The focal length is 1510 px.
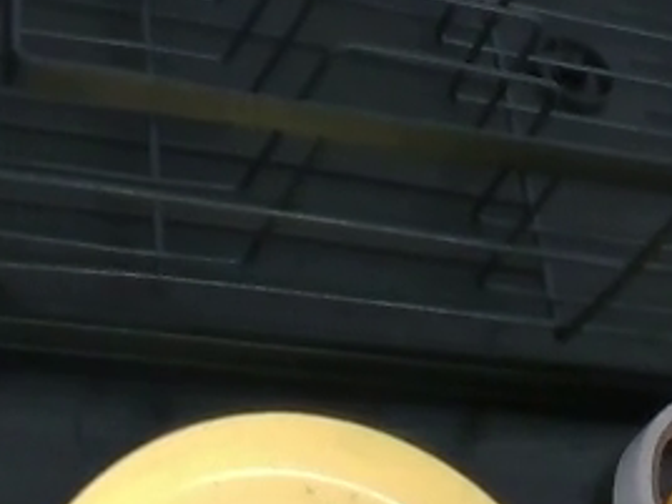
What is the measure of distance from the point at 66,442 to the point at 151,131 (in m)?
0.134

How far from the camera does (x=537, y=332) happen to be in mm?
577

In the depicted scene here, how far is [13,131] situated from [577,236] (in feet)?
0.755

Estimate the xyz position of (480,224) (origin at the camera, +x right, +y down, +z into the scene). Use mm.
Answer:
(58, -11, 605)

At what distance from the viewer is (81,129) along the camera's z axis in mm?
555

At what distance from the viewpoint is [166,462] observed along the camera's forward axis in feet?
1.548

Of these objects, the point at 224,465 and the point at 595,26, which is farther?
the point at 595,26

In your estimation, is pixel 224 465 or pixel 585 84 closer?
pixel 224 465

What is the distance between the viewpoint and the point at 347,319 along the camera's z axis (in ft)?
1.784

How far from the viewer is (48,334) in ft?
1.616

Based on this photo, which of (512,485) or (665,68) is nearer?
(512,485)

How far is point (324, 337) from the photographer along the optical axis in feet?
1.742

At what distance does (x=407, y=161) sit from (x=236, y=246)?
0.317 feet

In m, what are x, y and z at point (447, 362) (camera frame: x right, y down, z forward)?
(0.040, 0.040, 0.545)

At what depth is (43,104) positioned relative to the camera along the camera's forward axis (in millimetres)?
556

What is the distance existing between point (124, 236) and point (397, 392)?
0.111 metres

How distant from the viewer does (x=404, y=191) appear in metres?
0.599

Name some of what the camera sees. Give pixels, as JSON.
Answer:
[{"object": "rack", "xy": [339, 239]}]
